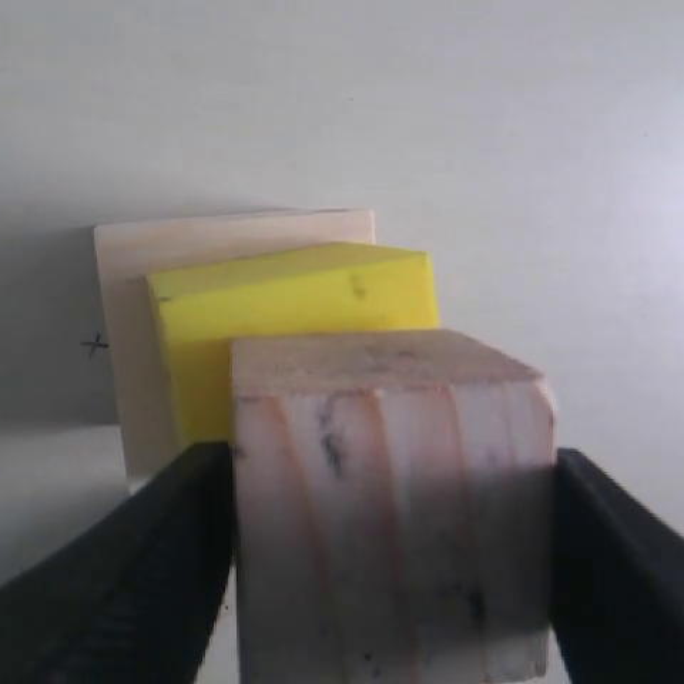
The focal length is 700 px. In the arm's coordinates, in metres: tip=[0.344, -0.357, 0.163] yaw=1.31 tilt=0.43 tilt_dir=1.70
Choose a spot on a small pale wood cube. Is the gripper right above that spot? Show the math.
Small pale wood cube: at (395, 452)
Spot straight below the gripper: (394, 497)
Error right in the picture: about -0.006 m
Error up in the picture: about 0.014 m
Picture right, in the arm's axes = (cos(yaw), sin(yaw)) = (cos(1.31), sin(1.31)) = (0.258, 0.966)
Picture up, in the arm's axes = (-sin(yaw), cos(yaw)) = (-0.966, 0.258)
Move = error right * picture right + error up * picture up = -0.006 * (0.258, 0.966) + 0.014 * (-0.966, 0.258) = (-0.015, -0.002) m
Goal = tip + move = (0.344, -0.357) + (-0.015, -0.002) = (0.329, -0.359) m
Distance to move = sqrt((-0.015)^2 + (-0.002)^2) = 0.015 m
Lined up (within 0.02 m)? 0.015 < 0.02, so yes
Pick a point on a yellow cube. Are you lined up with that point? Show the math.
Yellow cube: at (328, 288)
Spot straight below the gripper: (394, 497)
Error right in the picture: about 0.001 m
Error up in the picture: about 0.029 m
Picture right, in the arm's axes = (cos(yaw), sin(yaw)) = (cos(1.31), sin(1.31)) = (0.258, 0.966)
Picture up, in the arm's axes = (-sin(yaw), cos(yaw)) = (-0.966, 0.258)
Move = error right * picture right + error up * picture up = 0.001 * (0.258, 0.966) + 0.029 * (-0.966, 0.258) = (-0.028, 0.008) m
Goal = tip + move = (0.344, -0.357) + (-0.028, 0.008) = (0.316, -0.349) m
Distance to move = sqrt((-0.028)^2 + 0.008^2) = 0.029 m
Lined up (within 0.02 m)? 0.029 >= 0.02, so no
